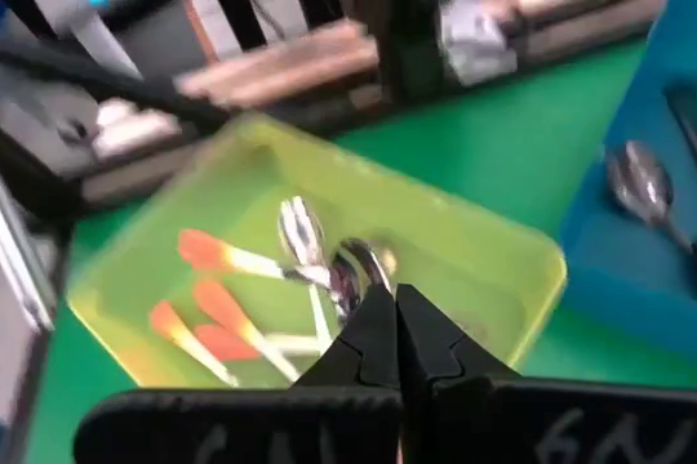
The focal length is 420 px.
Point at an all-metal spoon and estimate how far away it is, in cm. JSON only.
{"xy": [636, 173], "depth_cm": 26.2}
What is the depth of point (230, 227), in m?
0.342
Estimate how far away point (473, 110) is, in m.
0.361
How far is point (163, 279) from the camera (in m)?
0.315
